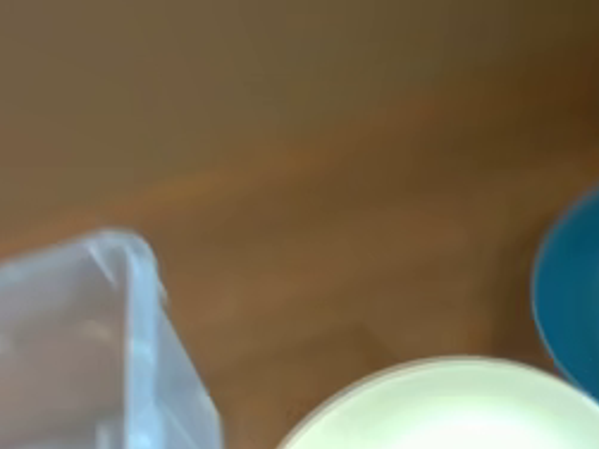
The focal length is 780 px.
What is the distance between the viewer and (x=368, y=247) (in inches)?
21.48

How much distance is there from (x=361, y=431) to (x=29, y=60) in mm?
371

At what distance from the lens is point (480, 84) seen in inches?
25.21

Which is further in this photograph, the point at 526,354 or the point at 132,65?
the point at 132,65

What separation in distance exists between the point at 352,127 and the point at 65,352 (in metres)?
0.302

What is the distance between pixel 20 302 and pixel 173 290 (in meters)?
0.158

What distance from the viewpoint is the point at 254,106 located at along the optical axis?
0.649 metres

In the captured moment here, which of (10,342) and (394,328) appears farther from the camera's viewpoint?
(394,328)

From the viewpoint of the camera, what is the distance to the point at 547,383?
371 millimetres

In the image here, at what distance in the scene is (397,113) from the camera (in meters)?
0.645

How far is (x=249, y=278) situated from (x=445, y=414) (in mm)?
199

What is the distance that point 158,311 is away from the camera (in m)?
0.390

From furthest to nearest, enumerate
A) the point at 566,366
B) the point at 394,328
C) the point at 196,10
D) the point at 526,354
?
the point at 196,10 → the point at 394,328 → the point at 526,354 → the point at 566,366

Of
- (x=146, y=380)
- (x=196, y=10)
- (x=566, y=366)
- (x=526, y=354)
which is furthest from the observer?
(x=196, y=10)

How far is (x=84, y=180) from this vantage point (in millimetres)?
674

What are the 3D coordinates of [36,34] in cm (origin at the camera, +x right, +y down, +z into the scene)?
(-17.9, -13.1, 59.0)

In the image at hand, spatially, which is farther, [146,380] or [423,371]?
[423,371]

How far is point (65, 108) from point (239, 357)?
0.249m

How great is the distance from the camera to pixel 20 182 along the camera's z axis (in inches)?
26.34

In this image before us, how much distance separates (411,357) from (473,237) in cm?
10.4

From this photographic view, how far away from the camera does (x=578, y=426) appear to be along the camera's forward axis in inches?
14.17

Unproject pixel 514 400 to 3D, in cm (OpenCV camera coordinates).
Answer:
(11.2, 9.1, 38.7)

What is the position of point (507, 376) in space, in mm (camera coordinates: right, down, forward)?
(107, 78, 385)
